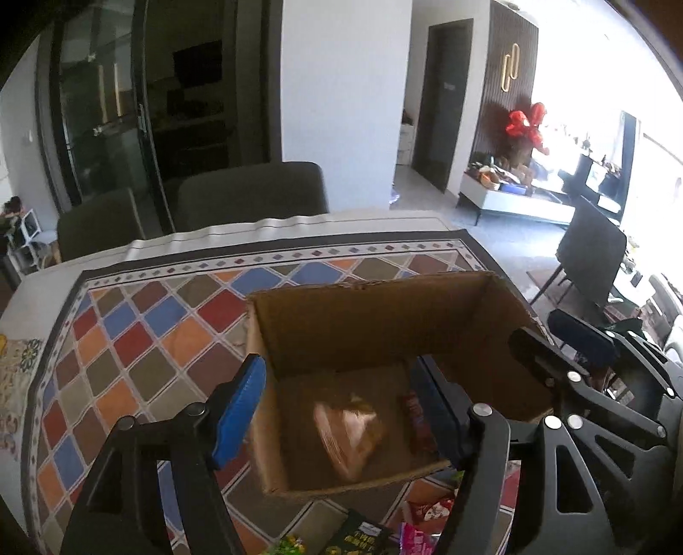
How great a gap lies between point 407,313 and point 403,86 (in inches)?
50.54

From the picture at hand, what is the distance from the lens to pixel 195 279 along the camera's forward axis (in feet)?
1.376

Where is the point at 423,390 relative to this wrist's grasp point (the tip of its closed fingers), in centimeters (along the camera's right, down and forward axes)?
(3.5, 0.6, -3.3)

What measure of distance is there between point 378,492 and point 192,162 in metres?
3.447

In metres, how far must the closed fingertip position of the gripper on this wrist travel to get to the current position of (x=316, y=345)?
0.122

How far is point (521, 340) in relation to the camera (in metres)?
0.115

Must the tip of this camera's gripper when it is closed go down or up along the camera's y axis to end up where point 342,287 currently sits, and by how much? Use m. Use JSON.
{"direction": "up", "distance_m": 0.038}

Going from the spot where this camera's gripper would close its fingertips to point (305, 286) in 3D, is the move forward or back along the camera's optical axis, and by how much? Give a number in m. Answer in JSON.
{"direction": "forward", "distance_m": 0.065}

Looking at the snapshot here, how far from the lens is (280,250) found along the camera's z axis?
19.18 inches

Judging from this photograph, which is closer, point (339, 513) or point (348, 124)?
point (339, 513)

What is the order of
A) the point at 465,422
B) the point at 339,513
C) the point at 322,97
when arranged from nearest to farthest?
the point at 465,422 < the point at 339,513 < the point at 322,97

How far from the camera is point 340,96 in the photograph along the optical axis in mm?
977

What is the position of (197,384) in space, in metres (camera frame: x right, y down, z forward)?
(-0.179, 0.118, 0.283)

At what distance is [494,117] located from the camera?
5.633ft

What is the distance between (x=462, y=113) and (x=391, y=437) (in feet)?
9.338

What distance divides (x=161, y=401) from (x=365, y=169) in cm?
133.8

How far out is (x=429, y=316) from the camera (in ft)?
0.826

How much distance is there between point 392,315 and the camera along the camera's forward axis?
237 mm

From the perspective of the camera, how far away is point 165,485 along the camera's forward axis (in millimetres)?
183

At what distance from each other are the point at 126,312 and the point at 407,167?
3.565m

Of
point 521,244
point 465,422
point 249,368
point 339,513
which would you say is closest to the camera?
point 465,422

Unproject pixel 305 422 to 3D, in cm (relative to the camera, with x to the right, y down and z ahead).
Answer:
(-3.5, 14.0, 25.2)

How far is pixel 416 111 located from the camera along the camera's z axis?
269.4 centimetres

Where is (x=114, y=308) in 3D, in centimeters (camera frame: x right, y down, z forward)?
(-41.5, 3.3, 35.5)

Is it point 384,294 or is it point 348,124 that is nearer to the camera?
point 384,294

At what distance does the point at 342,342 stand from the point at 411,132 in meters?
3.506

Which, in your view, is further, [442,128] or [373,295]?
[442,128]
